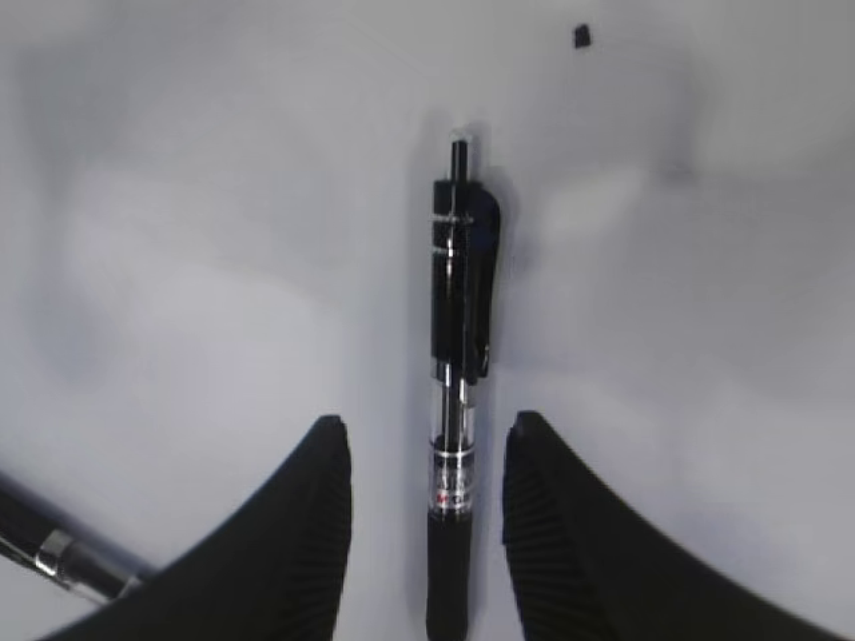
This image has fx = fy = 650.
(1) Does reaching the slim black pen seen at (34,541) mean moving the hand left or right? Tell me briefly.
Solution: I'm going with left.
